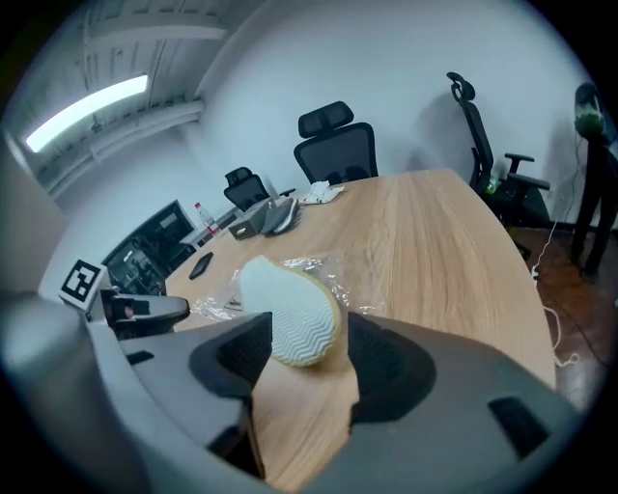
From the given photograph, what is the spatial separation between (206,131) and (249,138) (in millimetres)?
1033

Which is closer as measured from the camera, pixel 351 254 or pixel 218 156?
pixel 351 254

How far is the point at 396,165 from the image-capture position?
1054 mm

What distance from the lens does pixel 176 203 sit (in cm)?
194.2

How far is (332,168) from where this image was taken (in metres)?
0.900

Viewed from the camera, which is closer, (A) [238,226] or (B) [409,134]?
(A) [238,226]

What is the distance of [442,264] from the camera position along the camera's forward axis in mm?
159

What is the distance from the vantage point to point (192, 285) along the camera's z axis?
422mm

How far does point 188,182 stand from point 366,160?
277.1 centimetres

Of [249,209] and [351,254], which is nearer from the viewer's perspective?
[351,254]

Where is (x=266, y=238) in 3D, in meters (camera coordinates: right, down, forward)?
(-0.136, -0.022, 0.464)

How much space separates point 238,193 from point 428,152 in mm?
1904

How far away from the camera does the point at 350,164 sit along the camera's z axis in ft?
2.843

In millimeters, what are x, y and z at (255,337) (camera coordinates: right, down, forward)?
(-30, 52, 73)

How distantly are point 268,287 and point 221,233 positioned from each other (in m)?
0.804

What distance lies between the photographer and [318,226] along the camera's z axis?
0.392 meters

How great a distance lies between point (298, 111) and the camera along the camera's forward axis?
3.736 feet

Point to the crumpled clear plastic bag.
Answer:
[332,268]
